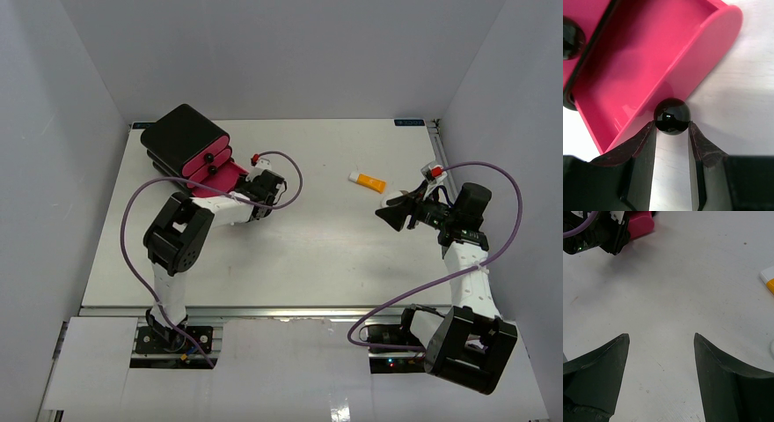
remaining TCP advance to the open pink drawer @ (641, 55): 8.9 cm
the open pink drawer @ (641, 55) left/right of gripper: left
